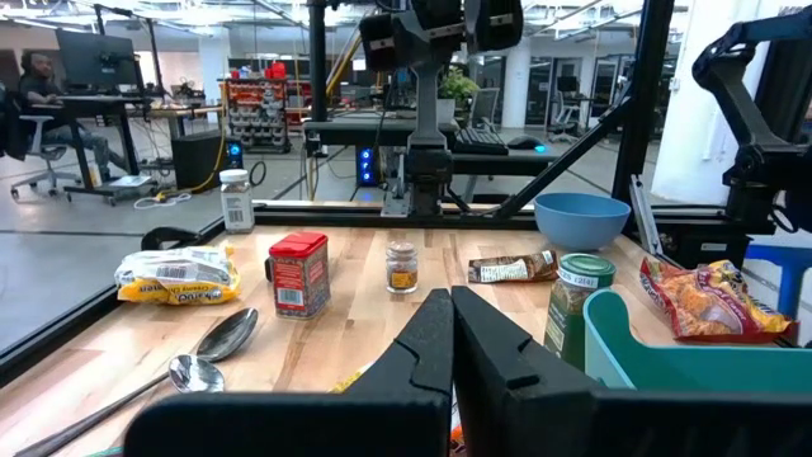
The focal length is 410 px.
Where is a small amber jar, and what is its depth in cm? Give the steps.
Location: (401, 253)
Endpoints: (401, 241), (401, 292)
Span in the image = 292 - 241 = 51 px
Actual span ≈ 6.4 cm
Depth = focal length · actual span / span in the image = 410 · 6.4 / 51 = 51.5 cm
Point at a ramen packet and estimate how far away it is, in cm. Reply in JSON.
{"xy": [187, 274], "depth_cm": 48.1}
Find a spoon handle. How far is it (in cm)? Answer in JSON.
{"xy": [80, 427], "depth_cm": 30.5}
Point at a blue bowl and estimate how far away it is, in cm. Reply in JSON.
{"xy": [579, 217], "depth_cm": 61.8}
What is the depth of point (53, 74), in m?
3.85
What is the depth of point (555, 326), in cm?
36.4
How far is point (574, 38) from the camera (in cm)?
404.5
